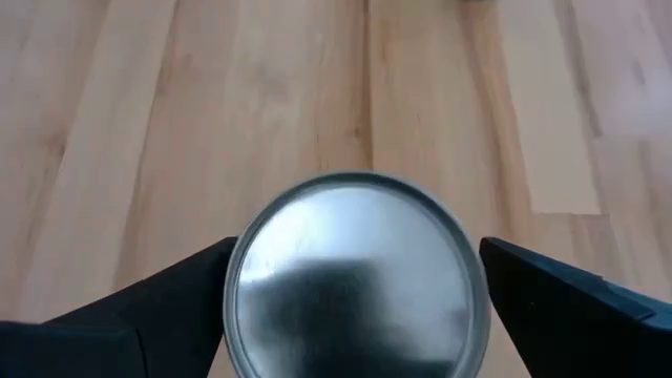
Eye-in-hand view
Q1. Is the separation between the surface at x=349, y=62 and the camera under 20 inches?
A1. yep

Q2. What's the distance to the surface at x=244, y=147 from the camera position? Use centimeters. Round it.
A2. I'd say 21 centimeters.

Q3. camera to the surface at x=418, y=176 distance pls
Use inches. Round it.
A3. Close to 8 inches.

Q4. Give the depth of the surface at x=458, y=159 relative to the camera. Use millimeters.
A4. 207 millimeters, roughly.

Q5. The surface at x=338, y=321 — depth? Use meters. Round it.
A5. The surface at x=338, y=321 sits about 0.08 meters away.

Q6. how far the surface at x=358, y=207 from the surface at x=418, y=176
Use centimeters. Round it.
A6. It's about 12 centimeters.

